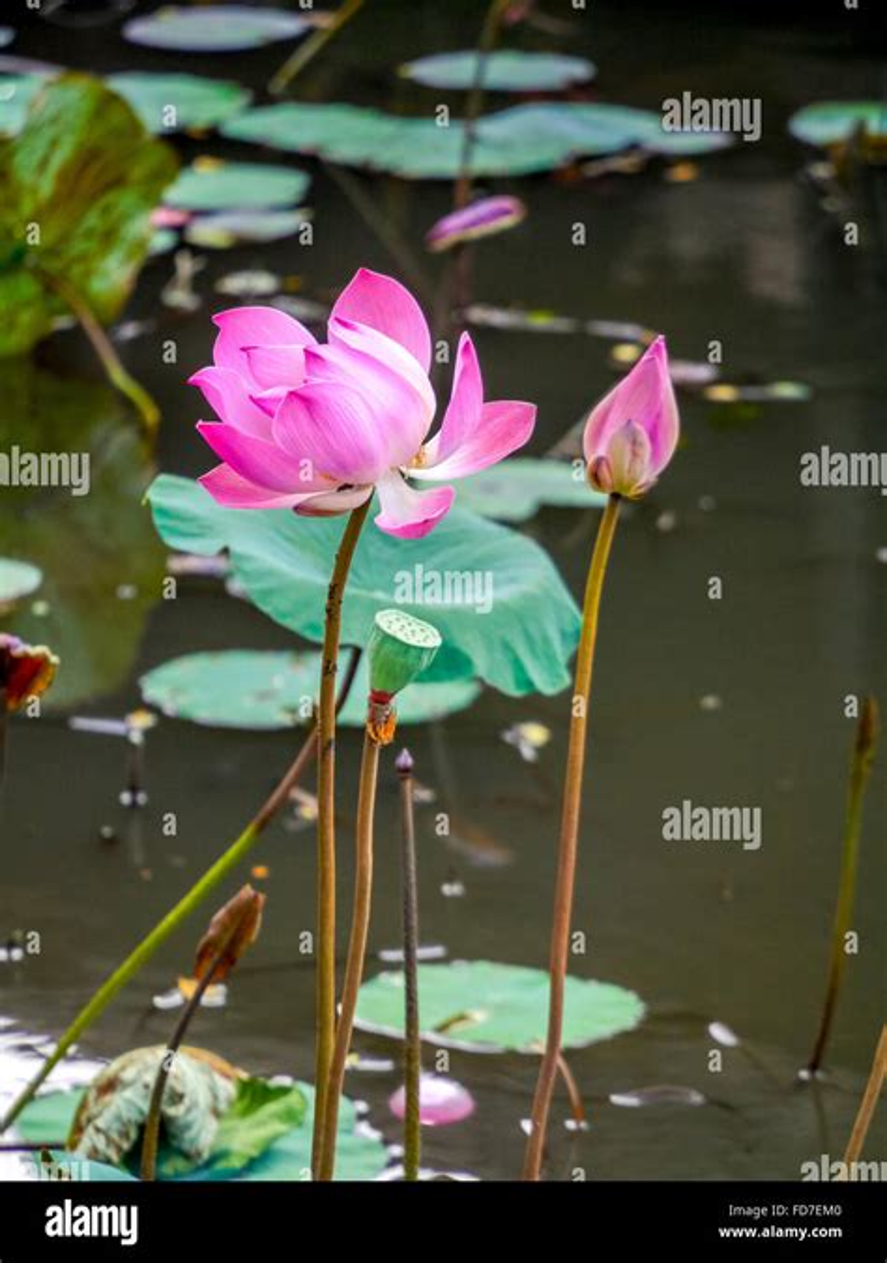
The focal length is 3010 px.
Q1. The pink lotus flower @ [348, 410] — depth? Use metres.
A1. About 1.55 m.

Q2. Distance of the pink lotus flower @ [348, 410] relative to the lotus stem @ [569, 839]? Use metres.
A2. About 0.31 m, straight-line.

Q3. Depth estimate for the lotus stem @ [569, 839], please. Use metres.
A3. Depth: 1.71 m.

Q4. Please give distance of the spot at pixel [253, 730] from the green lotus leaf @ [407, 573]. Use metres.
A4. Looks like 0.62 m.

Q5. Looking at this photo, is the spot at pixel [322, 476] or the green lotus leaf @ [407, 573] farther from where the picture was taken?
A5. The green lotus leaf @ [407, 573] is farther.

